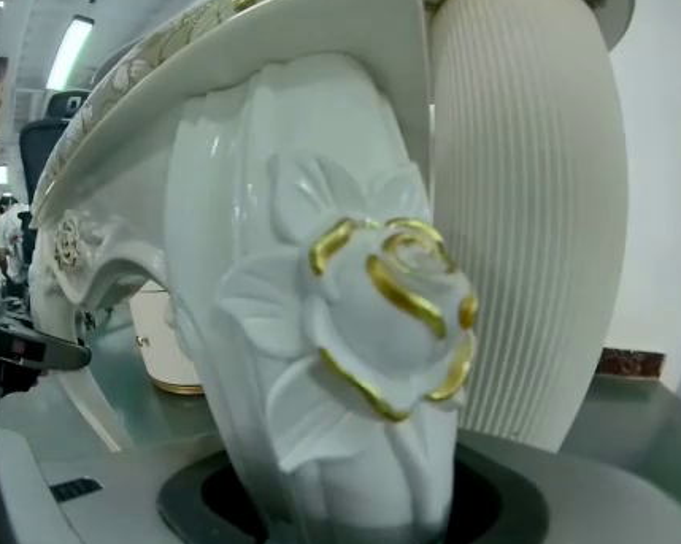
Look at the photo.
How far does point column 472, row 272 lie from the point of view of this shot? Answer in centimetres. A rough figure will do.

21 cm

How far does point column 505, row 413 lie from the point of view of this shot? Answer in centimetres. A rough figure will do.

20 cm

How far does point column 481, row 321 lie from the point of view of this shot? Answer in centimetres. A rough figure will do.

21 cm

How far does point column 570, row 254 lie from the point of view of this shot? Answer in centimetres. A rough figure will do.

16 cm

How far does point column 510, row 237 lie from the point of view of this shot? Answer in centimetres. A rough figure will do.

18 cm

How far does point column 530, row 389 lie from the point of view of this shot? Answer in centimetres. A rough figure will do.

19 cm

